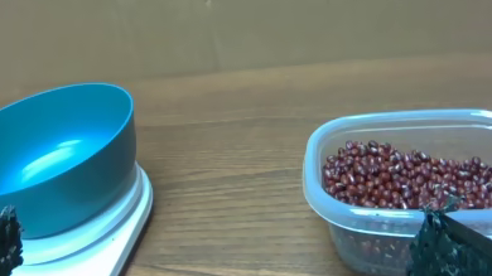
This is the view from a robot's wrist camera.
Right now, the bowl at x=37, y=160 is 36.9 centimetres from the gripper tips.
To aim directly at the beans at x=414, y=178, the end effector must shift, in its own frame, down.
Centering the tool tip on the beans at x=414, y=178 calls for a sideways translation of 14.1 centimetres right.
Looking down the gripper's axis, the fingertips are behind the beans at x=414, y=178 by 17.3 centimetres.
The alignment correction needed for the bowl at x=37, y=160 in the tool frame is 18.7 centimetres left and 17.1 centimetres down.
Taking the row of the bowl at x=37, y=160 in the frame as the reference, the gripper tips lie below it.
